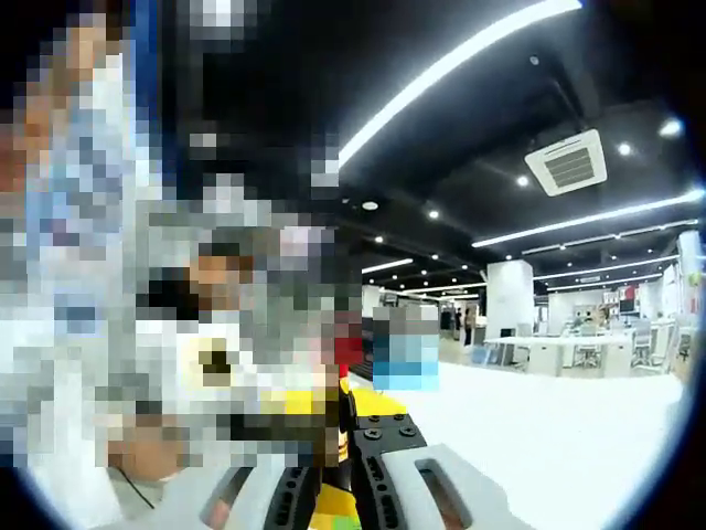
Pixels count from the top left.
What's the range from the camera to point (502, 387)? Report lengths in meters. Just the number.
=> 0.70
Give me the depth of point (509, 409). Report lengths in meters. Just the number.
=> 0.48
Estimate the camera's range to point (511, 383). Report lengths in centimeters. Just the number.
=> 72
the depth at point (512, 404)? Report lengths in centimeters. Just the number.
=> 50
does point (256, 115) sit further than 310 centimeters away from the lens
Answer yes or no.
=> no
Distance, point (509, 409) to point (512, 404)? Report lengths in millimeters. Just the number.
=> 49
